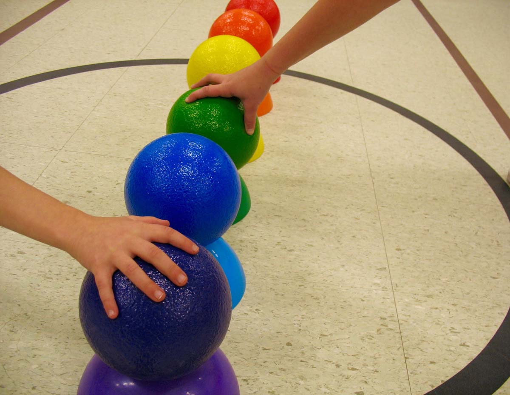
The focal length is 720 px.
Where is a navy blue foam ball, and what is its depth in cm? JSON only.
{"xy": [163, 321], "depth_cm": 93.6}
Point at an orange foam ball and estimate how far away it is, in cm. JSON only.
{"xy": [245, 28], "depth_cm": 178.3}
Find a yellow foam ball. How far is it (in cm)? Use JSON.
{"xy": [219, 57], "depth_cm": 154.8}
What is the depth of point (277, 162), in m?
1.649
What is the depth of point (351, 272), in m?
1.342
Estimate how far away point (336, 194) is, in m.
1.553
